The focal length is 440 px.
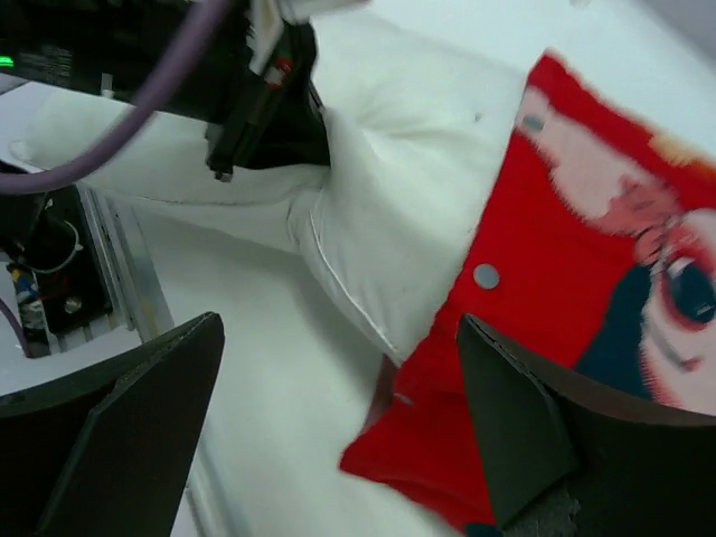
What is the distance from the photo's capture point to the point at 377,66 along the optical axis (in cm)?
35.2

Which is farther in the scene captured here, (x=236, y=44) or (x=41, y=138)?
(x=41, y=138)

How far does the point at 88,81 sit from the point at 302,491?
36.2cm

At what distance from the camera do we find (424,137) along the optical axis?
30.2 centimetres

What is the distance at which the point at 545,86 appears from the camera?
31.4cm

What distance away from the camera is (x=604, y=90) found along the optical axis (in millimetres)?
521

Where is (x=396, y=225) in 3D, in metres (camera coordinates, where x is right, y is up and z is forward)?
(0.025, 0.032, 0.284)

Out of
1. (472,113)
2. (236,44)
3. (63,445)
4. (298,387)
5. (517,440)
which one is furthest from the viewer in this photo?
(298,387)

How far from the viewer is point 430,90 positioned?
323 mm

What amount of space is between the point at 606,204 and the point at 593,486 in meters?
0.25

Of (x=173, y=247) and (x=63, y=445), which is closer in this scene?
(x=63, y=445)

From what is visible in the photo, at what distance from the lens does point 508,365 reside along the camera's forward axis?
0.10m

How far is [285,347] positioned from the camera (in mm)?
455

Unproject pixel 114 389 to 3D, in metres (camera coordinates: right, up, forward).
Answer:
(-0.047, -0.022, 0.084)

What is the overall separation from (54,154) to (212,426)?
0.28m

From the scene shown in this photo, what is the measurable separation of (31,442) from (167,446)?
0.05 meters

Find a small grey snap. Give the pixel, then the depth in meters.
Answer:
[484,276], 0.262 meters

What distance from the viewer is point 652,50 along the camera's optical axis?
21.02 inches
